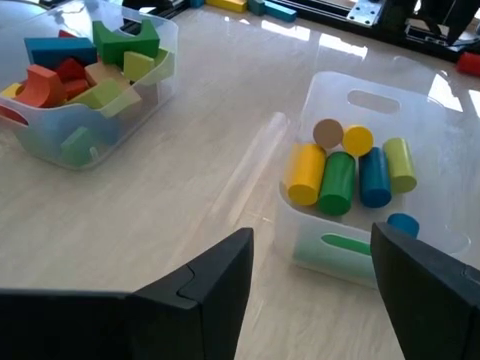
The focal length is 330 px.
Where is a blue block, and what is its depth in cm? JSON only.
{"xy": [51, 50], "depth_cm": 32.8}
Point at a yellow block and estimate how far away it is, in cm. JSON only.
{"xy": [304, 171], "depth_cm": 31.1}
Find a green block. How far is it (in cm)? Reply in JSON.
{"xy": [113, 44], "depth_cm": 33.3}
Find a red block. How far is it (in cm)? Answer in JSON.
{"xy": [473, 65], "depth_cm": 54.3}
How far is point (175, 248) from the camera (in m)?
0.28
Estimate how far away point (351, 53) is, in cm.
55.0
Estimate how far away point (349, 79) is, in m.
0.34
